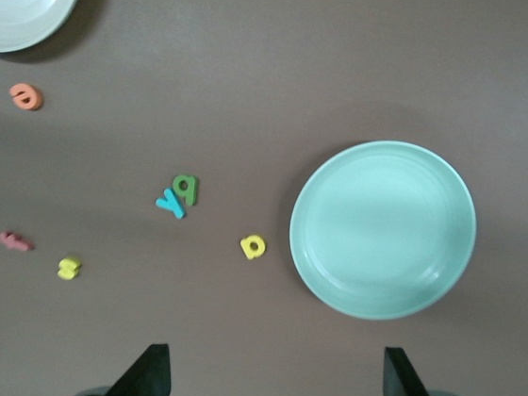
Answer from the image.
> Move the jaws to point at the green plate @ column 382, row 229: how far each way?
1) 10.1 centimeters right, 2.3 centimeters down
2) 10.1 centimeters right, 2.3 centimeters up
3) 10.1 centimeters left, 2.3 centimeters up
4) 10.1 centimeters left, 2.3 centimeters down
2
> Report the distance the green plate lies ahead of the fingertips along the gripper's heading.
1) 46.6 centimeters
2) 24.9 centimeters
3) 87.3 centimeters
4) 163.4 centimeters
2
